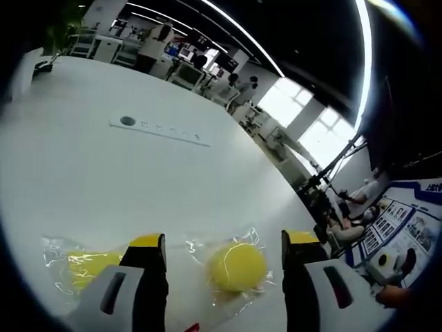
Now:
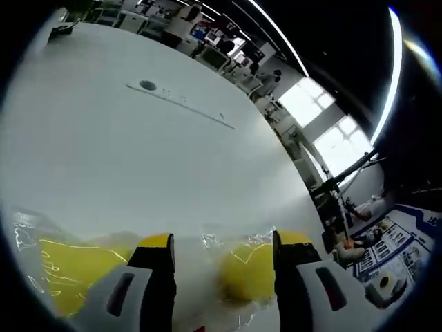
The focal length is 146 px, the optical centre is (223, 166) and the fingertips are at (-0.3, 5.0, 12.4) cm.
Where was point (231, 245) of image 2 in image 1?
[215, 248]
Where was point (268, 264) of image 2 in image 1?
[249, 259]
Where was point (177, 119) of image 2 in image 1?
[157, 148]
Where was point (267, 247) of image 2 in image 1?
[246, 246]
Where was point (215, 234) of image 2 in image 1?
[199, 240]
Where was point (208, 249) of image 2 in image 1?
[193, 253]
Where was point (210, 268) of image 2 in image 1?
[198, 268]
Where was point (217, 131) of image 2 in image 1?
[194, 153]
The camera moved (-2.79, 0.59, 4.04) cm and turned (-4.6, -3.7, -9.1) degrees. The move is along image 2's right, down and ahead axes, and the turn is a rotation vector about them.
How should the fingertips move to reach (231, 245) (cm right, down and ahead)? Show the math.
Same point in image 1: (215, 248)
Lens distortion: too large to triangulate
Depth ~ 17.1 cm
Right of the camera ~ 1.0 cm
Down from the camera ~ 10.3 cm
Offset = (right, down, depth) - fingertips = (1.0, 10.3, 17.1) - (-0.3, 5.0, 12.4) = (1.3, 5.3, 4.7) cm
Would the fingertips close on that exact spot? no
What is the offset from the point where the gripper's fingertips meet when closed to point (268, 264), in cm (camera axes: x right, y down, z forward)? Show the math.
Same point in image 1: (249, 259)
Lens distortion: too large to triangulate
Depth ~ 14.4 cm
Right of the camera ~ 5.5 cm
Down from the camera ~ 12.0 cm
Offset = (right, down, depth) - fingertips = (5.5, 12.0, 14.4) - (-0.3, 5.0, 12.4) = (5.8, 7.0, 2.0) cm
Would the fingertips close on that exact spot? no
